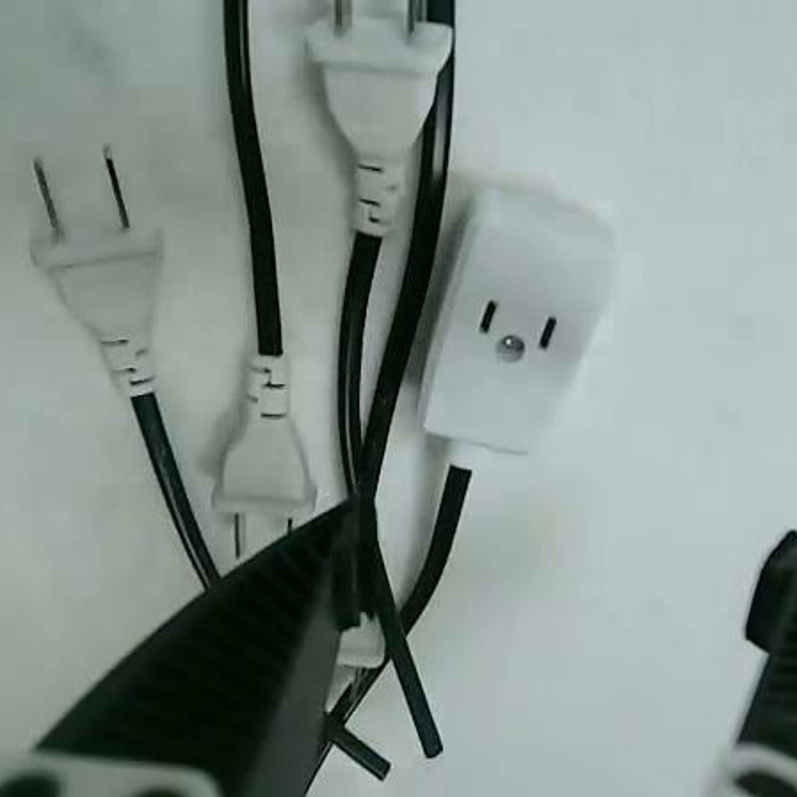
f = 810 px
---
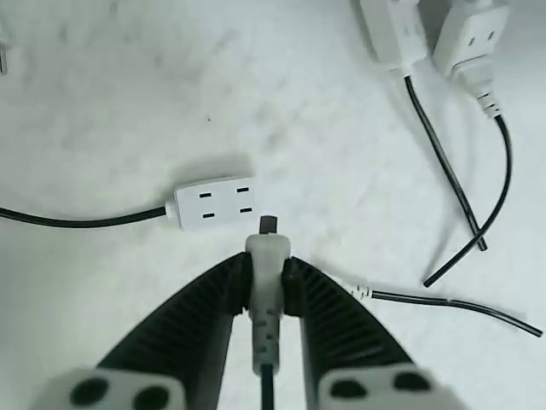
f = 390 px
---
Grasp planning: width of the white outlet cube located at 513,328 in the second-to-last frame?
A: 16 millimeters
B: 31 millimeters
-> B
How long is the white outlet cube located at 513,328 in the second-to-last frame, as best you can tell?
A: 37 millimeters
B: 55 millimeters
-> B
